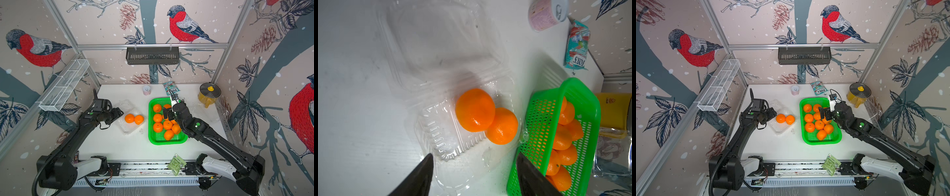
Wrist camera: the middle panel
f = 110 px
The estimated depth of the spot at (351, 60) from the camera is 6 inches.
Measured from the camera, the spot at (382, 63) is 7 inches away.
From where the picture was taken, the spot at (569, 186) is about 13 inches away.
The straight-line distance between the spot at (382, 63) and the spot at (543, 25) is 15 inches.
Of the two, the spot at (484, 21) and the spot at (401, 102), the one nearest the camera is the spot at (401, 102).
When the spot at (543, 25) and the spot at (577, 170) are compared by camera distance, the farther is the spot at (577, 170).
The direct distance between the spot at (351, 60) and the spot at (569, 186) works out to 23 inches.
